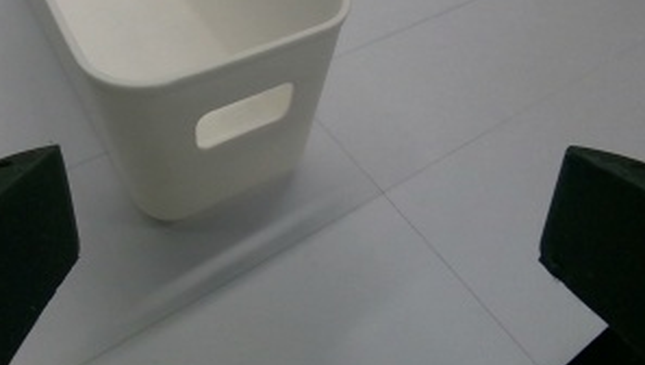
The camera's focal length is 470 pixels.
I want to know how far the surface at (18, 248) is from the camera. (Unit: mm)

The surface at (18, 248) sits about 68 mm away.

In terms of depth, which comes first from the camera: the surface at (309, 40) or the surface at (463, 250)?

The surface at (309, 40) is nearer the lens.

Depth-wise, the surface at (74, 94) or the surface at (574, 344): which comes first?

Closer: the surface at (574, 344)

How much distance separates the camera from the surface at (489, 279) in mm?

It's 224 mm away.

Check whether the distance from the camera to the surface at (144, 77) is below 160 mm. Yes or no?

No

what is distance between the surface at (144, 77) and the surface at (574, 344)
(Unit: mm)

Somewhere around 253 mm.

